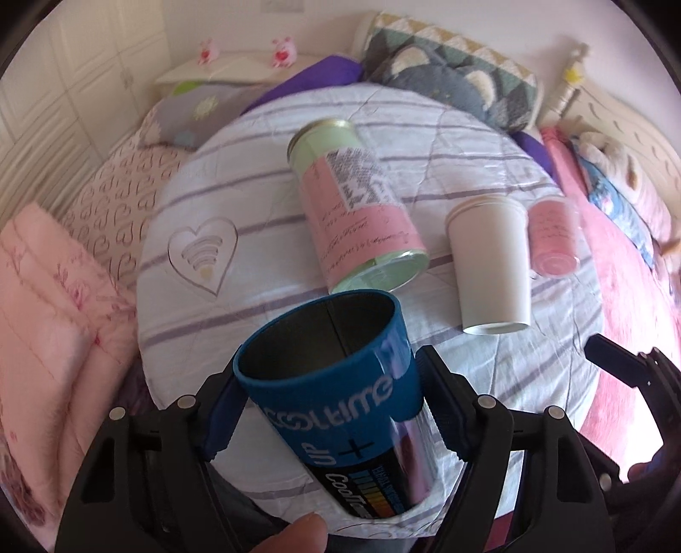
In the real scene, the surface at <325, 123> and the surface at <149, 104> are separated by 191.9cm, point to point.
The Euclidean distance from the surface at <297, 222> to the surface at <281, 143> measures 11.3cm.
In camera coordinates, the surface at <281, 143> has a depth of 25.4cm.
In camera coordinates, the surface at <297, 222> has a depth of 21.1cm.
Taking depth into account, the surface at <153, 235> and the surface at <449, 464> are 30.8cm apart.
